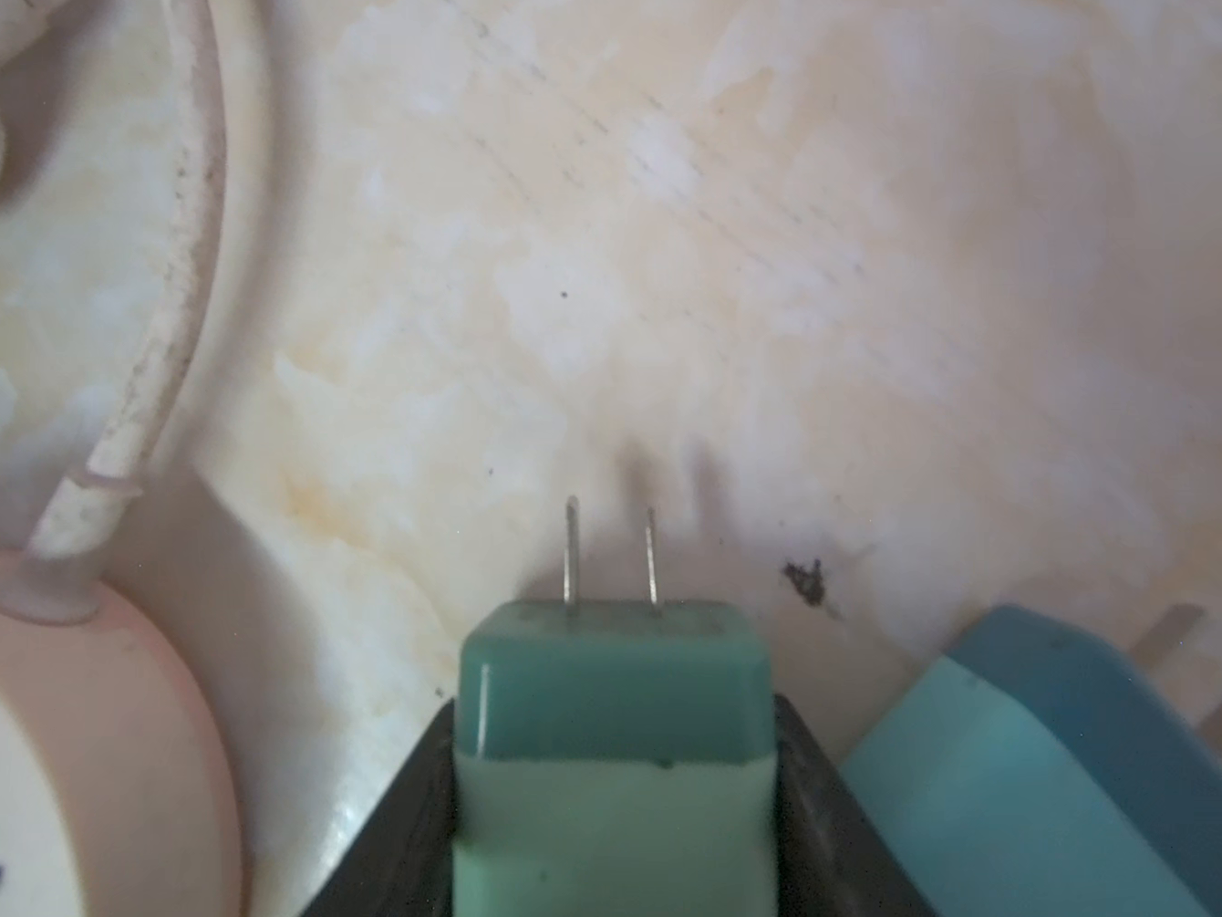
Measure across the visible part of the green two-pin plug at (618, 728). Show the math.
Real size ≈ 3.9 cm
Edge pixels: (455, 728), (773, 728)
Apparent size = 773 - 455 = 318 px
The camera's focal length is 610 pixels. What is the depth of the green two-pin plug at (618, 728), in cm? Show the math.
Distance = focal length · real size / apparent size = 610 · 3.9 / 318 = 7.5 cm
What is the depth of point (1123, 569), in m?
0.101
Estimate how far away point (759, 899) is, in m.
0.073
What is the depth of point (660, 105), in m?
0.116
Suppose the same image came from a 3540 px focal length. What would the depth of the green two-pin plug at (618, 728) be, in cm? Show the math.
Distance = focal length · real size / apparent size = 3540 · 3.9 / 318 = 43.4 cm
